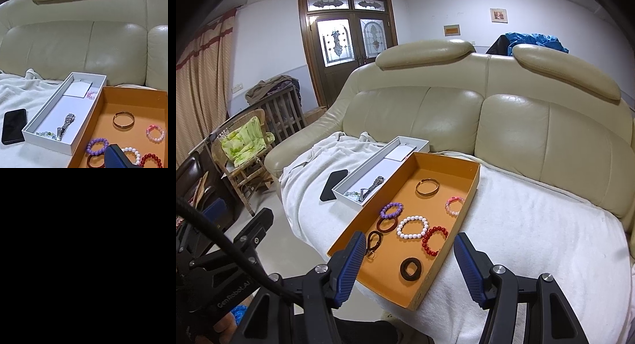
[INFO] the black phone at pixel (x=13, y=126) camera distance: 19 in
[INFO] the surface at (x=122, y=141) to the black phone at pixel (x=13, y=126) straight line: 12 in
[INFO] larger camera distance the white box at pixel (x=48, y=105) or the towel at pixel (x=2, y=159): The white box
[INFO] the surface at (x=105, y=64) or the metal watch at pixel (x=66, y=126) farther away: The surface at (x=105, y=64)
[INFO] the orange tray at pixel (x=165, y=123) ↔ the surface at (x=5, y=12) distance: 42 in
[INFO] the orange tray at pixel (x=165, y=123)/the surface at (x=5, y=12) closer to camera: The orange tray at pixel (x=165, y=123)
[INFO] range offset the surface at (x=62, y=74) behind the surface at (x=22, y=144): 12 in
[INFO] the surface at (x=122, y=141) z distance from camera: 17 in
